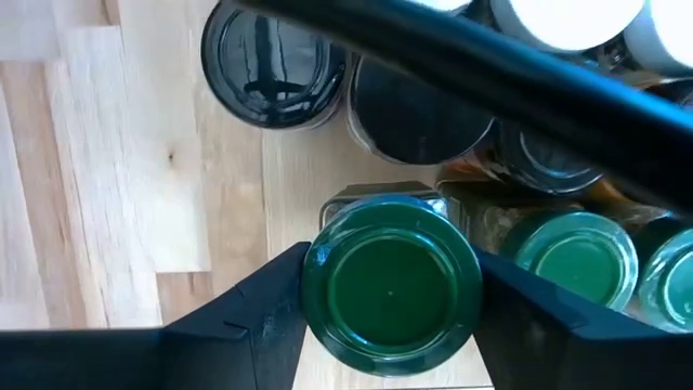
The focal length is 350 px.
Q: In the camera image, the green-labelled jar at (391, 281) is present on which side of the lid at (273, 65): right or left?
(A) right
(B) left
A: A
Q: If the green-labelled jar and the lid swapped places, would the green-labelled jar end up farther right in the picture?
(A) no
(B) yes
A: A
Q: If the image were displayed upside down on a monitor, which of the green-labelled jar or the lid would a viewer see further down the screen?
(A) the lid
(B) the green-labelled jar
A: A
